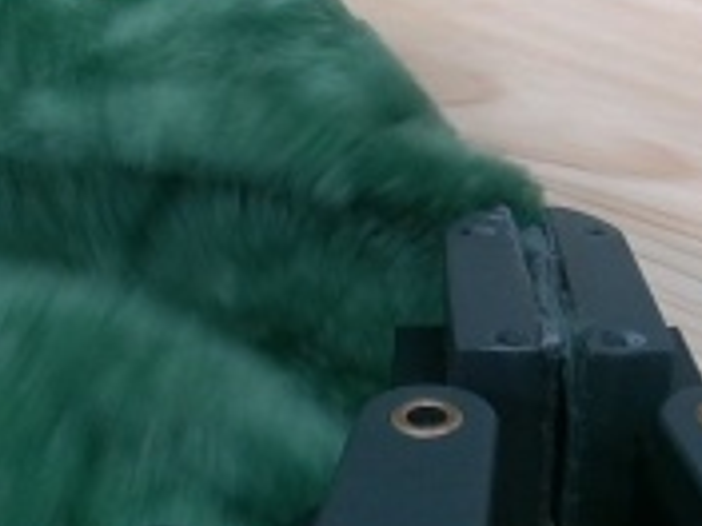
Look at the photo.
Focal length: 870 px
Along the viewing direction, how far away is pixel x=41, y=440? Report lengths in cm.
14.4

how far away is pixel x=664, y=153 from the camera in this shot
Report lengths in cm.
18.5

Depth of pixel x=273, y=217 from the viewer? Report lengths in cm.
14.4

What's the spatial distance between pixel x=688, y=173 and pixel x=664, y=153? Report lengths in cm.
0.7

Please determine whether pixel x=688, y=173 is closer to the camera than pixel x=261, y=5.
no

